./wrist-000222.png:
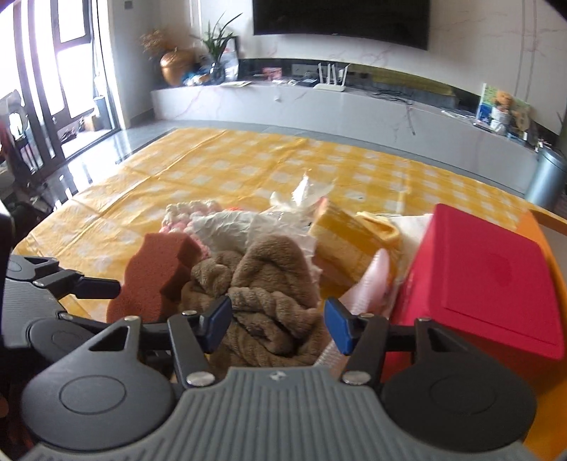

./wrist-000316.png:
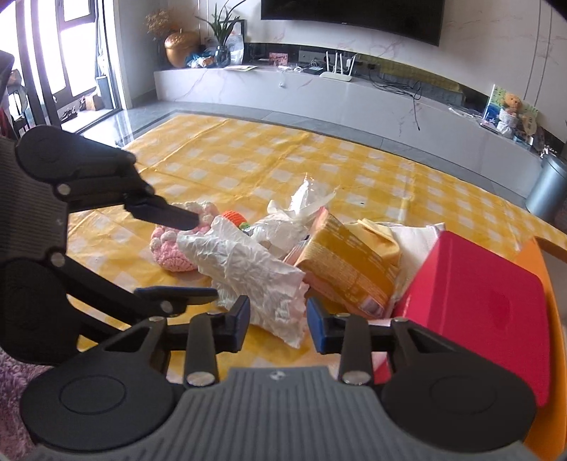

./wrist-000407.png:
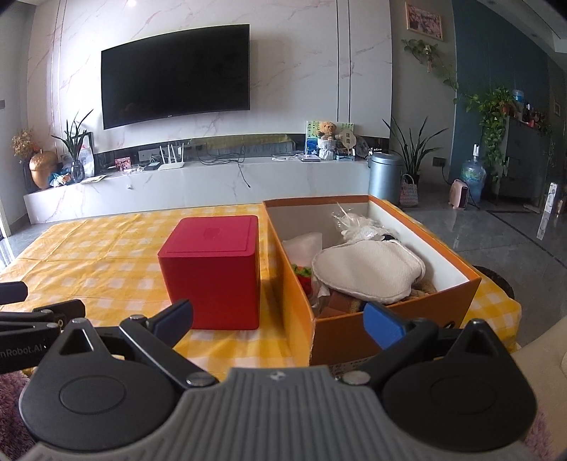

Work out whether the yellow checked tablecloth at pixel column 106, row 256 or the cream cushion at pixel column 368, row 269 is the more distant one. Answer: yellow checked tablecloth
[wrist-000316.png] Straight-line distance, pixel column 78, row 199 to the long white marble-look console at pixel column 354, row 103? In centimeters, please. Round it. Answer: 165
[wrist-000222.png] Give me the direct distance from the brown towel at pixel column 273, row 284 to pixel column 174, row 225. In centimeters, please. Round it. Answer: 18
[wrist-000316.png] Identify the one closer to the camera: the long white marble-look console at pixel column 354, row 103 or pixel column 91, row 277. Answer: pixel column 91, row 277
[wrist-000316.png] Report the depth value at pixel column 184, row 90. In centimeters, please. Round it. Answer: 188
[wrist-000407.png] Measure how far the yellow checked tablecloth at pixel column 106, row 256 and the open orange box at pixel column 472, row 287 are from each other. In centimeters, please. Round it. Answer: 65
